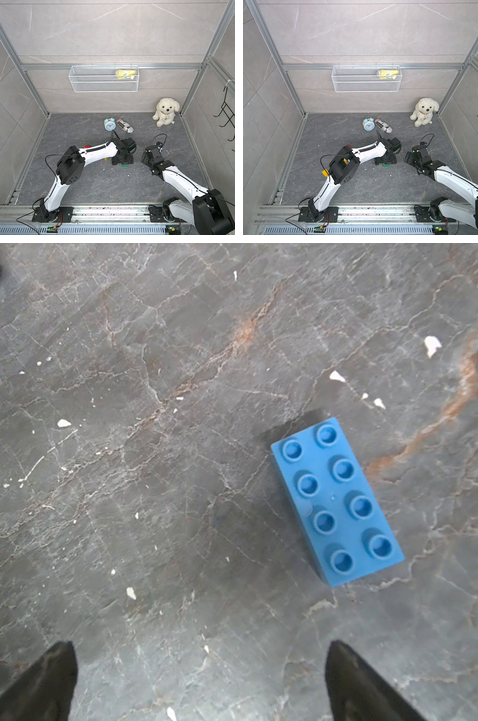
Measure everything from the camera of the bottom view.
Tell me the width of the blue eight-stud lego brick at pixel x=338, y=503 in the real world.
3.3 centimetres

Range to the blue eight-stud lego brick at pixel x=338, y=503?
13.6 centimetres

